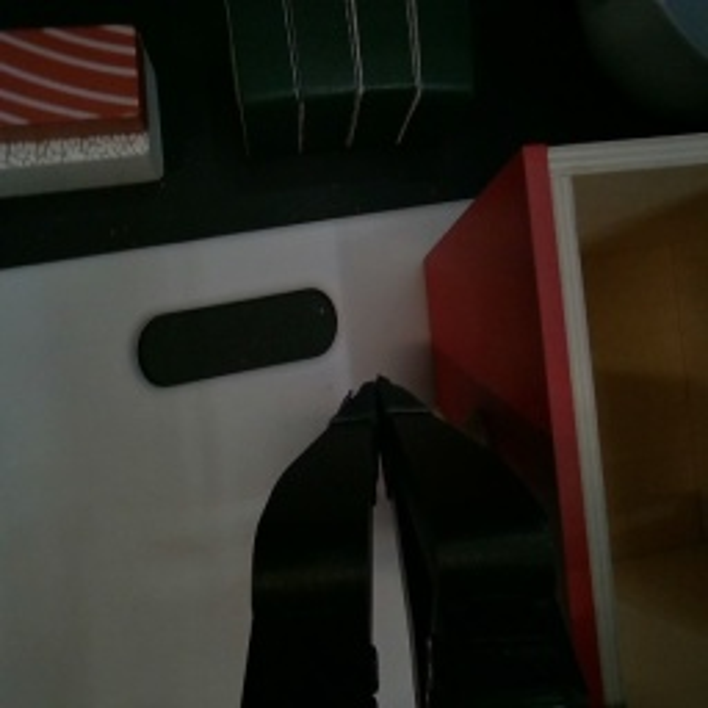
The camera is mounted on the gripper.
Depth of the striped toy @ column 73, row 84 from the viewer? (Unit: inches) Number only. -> 6.0
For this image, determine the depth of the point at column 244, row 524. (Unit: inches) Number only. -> 7.0
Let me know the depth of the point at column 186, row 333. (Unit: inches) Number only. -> 7.0
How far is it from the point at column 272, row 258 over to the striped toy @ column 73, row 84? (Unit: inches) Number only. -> 3.3
